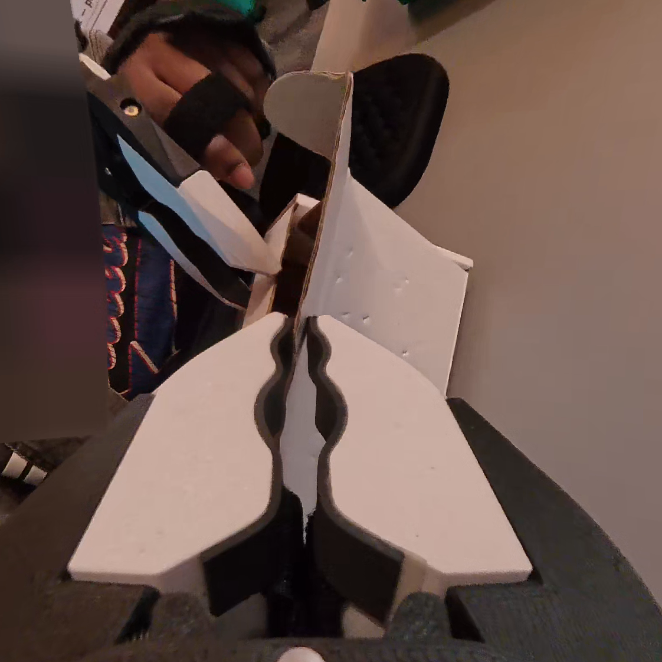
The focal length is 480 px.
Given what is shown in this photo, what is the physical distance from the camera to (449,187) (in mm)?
317

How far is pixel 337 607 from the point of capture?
24.4cm

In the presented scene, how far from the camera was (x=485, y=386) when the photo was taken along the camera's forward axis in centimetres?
25.8

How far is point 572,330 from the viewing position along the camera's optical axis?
0.237m

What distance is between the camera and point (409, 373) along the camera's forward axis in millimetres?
104

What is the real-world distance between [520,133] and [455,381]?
0.151 m

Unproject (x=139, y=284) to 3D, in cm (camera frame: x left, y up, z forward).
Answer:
(17.6, 4.1, 42.5)

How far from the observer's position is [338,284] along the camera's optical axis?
0.580 ft

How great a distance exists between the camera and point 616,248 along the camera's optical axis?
0.773 feet

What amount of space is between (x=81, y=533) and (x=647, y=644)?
75 mm

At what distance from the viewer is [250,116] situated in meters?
0.235

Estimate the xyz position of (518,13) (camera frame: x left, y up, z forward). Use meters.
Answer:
(-0.117, 0.200, 0.321)

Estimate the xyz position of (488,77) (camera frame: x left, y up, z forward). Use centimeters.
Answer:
(-10.0, 16.2, 32.3)

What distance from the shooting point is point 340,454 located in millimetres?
82
